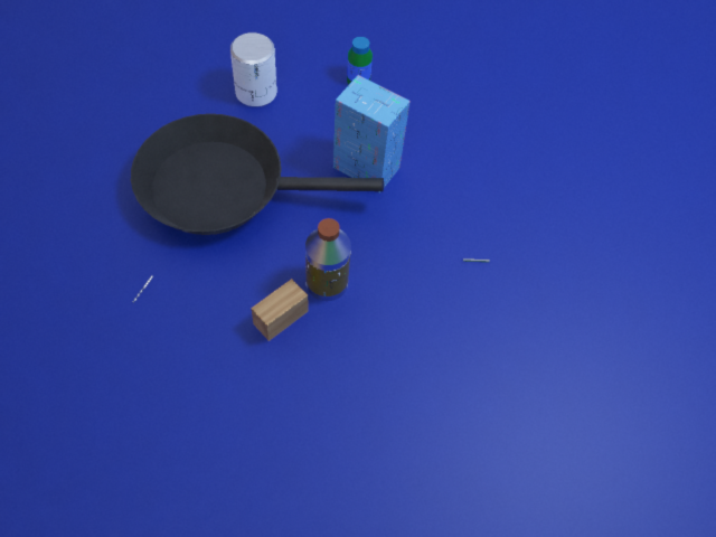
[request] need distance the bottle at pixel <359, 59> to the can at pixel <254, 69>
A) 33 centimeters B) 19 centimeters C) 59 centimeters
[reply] B
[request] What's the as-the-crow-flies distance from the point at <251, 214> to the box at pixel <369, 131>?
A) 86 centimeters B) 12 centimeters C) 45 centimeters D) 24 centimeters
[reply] D
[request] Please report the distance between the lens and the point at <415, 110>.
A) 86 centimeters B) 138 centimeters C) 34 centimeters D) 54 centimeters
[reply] B
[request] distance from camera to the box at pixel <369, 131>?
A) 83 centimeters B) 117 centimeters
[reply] B
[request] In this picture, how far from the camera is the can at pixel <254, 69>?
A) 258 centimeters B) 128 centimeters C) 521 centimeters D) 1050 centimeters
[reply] B
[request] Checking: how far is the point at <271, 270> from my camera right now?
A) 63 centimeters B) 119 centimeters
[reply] B
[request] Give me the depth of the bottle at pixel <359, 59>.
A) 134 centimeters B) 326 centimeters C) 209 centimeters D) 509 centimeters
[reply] A
